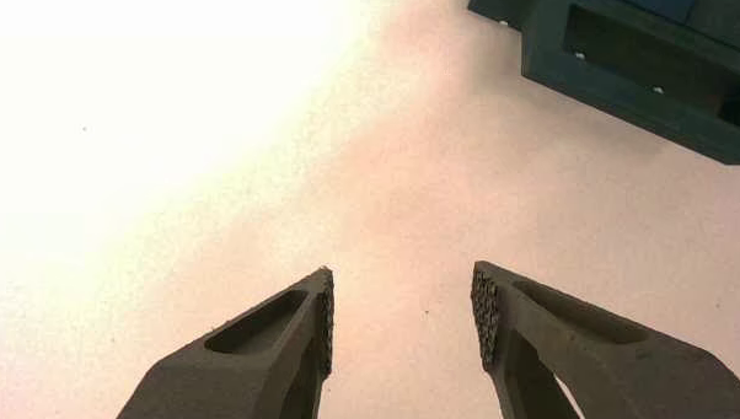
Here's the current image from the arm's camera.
Relative to the camera, the point at (167, 387) sits at a depth of 3.1 inches.
The point at (191, 263) has a depth from the camera of 14.4 inches.
Looking through the camera, the point at (144, 55) is about 14.0 inches away.
The estimated depth of the point at (440, 261) from the camera is 13.9 inches.
The camera is separated from the point at (17, 380) by 15.1 inches.
The camera's distance to the point at (44, 191) comes out to 14.6 inches.
The point at (80, 96) appears at a camera distance of 14.3 inches.
